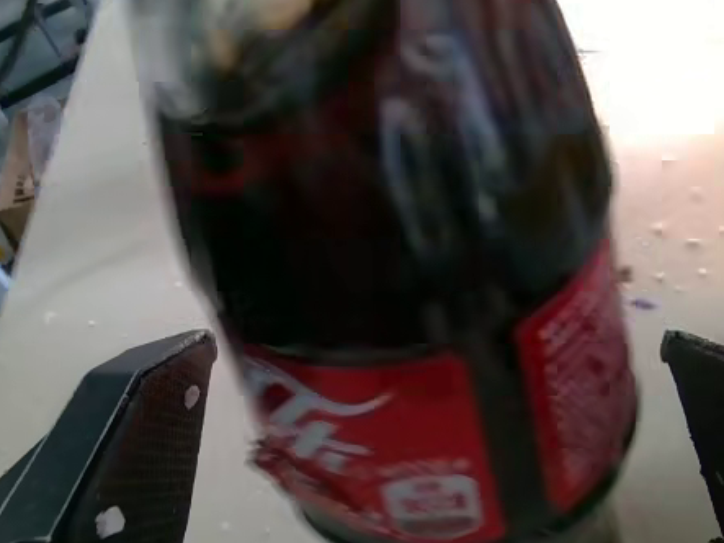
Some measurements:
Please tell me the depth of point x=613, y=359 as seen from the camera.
8.2 cm
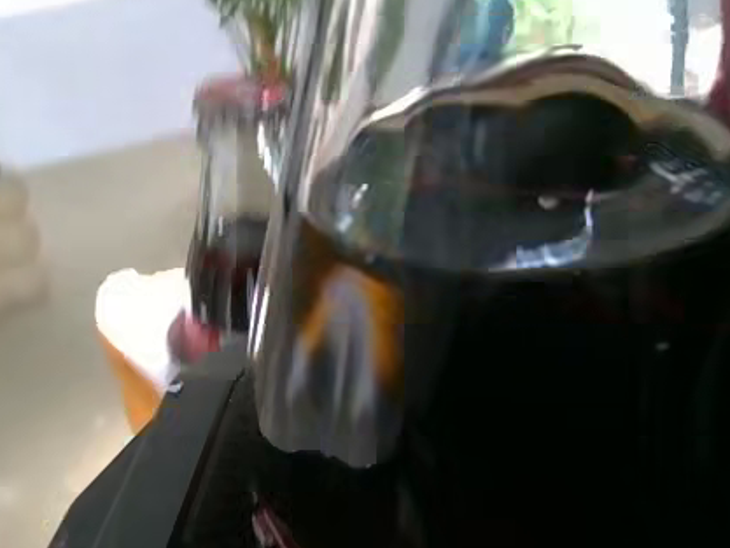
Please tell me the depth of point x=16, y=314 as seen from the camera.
42.9 cm
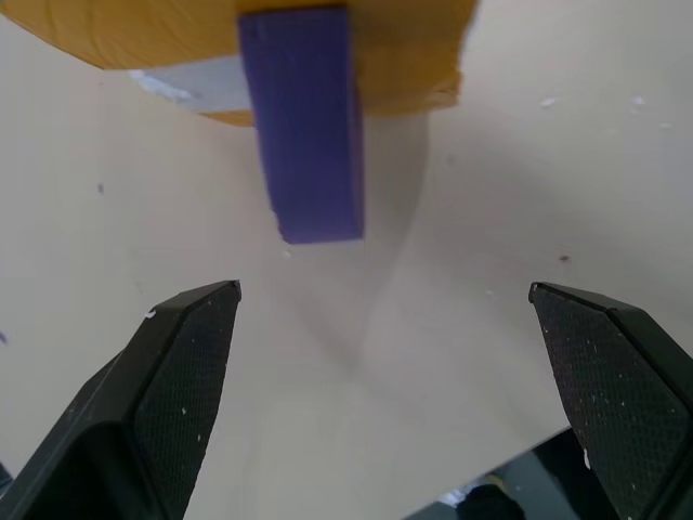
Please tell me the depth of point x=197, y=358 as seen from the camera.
7.7 cm
